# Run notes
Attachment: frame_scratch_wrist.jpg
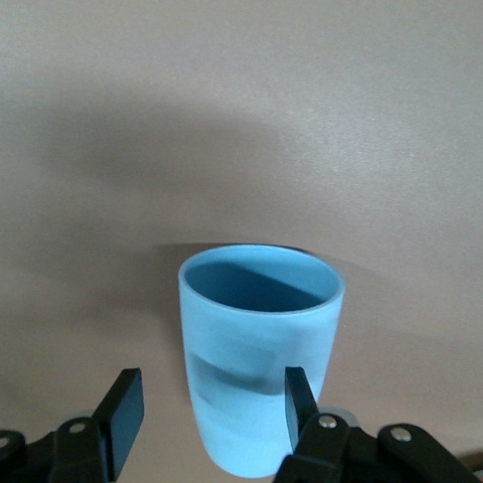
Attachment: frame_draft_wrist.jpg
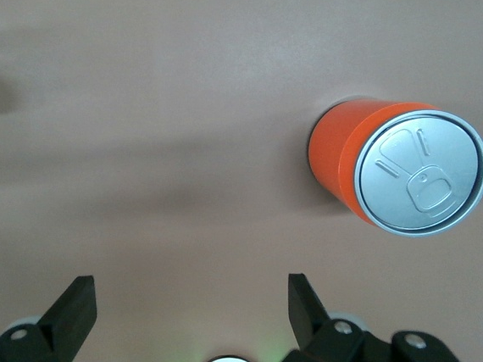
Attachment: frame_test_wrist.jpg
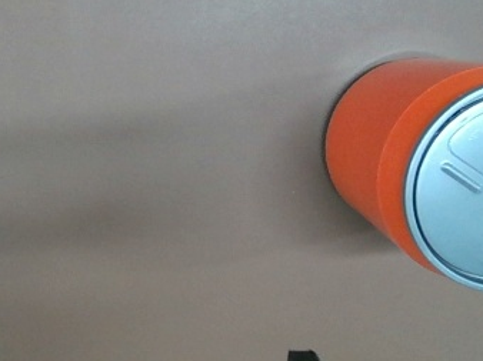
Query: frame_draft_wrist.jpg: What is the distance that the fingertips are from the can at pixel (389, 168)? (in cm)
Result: 33.6 cm
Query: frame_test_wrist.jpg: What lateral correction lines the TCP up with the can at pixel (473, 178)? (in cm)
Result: Right: 24.1 cm
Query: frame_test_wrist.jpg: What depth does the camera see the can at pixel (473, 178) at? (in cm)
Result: 40.2 cm
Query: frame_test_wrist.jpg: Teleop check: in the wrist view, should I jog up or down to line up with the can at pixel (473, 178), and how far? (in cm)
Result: Up: 1.7 cm
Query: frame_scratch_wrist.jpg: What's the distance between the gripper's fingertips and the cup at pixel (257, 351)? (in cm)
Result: 3.3 cm
